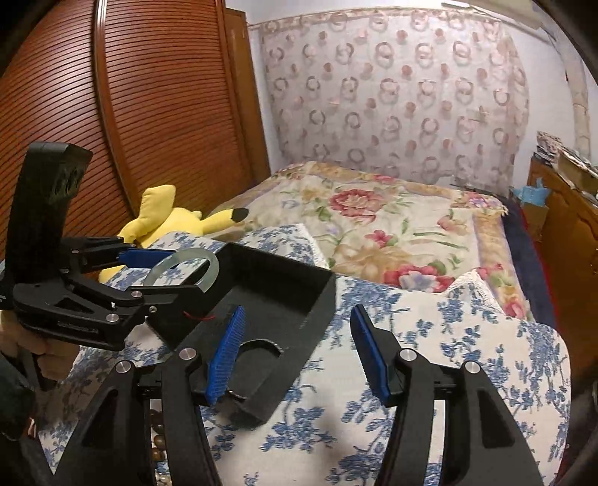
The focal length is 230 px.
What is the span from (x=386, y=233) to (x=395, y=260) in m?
0.167

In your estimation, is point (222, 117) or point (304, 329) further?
point (222, 117)

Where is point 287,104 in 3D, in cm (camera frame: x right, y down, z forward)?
(-9.6, -137.7, 182.7)

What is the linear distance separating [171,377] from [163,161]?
100.4 centimetres

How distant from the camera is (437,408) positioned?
0.126m

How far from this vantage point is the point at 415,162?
163.6 cm

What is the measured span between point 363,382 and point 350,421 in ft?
0.118

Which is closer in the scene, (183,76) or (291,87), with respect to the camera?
(183,76)

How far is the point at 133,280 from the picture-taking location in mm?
312

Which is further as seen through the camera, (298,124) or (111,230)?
(298,124)

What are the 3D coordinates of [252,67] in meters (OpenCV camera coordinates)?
(-0.415, -1.681, 1.576)

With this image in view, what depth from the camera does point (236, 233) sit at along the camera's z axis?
0.816 m

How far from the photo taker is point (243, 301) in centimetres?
25.1

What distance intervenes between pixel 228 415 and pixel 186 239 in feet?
1.045

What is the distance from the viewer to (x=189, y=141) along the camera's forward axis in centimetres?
89.4

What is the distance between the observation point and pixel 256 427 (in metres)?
0.141

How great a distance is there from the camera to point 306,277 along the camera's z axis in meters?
0.204

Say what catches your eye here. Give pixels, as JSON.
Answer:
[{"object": "bangle", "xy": [214, 267]}, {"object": "blue-flowered white pillow", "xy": [430, 355]}]
